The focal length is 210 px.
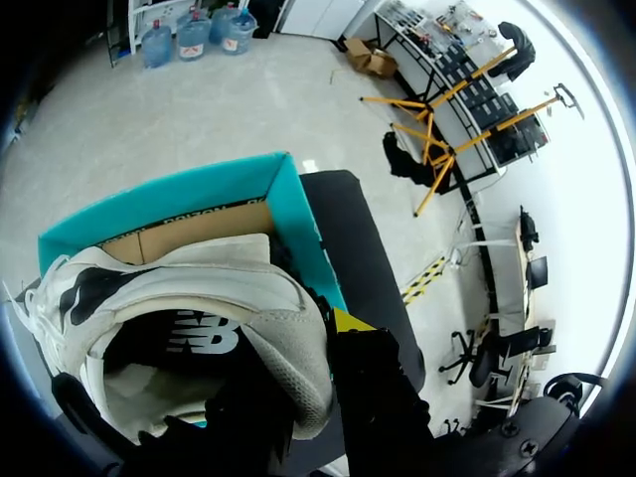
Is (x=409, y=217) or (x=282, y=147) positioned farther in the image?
(x=409, y=217)

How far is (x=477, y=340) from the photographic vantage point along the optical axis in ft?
6.118

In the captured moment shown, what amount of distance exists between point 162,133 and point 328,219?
1.330 meters

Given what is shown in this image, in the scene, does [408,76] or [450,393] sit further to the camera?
[408,76]

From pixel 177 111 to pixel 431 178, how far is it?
2.226 metres

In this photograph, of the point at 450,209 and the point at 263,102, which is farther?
the point at 450,209

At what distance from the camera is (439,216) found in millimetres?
1873

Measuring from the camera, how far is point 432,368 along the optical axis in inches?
58.26

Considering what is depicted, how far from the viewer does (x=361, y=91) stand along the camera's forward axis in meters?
1.786

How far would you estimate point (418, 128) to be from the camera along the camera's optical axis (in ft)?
6.838

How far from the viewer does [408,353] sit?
0.455 m

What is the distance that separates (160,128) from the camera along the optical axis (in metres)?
0.963

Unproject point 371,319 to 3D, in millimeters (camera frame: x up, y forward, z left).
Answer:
(-186, 426, -112)

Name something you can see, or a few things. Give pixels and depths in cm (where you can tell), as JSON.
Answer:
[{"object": "shoe", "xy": [200, 288]}, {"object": "shoebox", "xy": [180, 195], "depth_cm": 22.9}]

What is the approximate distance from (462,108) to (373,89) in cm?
101.2

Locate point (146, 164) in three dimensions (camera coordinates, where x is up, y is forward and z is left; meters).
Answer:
(0.427, 0.906, 1.058)

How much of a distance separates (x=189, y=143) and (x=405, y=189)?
5.622 feet

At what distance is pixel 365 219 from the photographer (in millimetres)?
474
